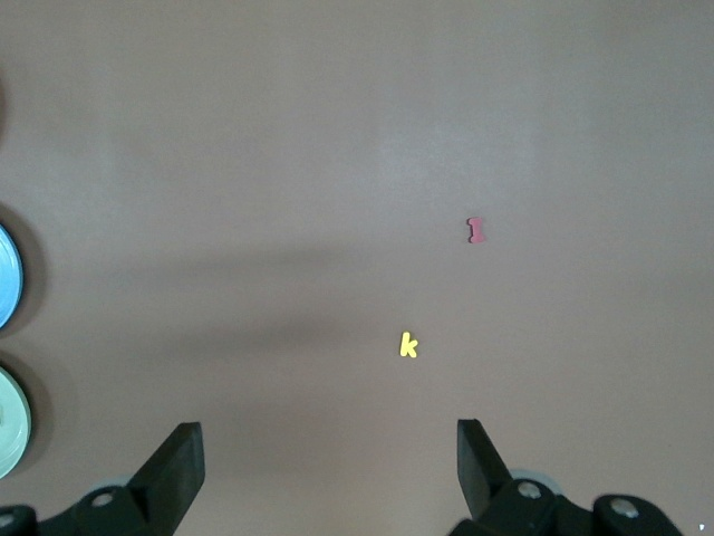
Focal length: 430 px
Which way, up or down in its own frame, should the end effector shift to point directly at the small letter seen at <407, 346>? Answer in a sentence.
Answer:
Go down.
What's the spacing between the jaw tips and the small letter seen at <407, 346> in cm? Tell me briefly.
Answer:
roughly 42.5 cm
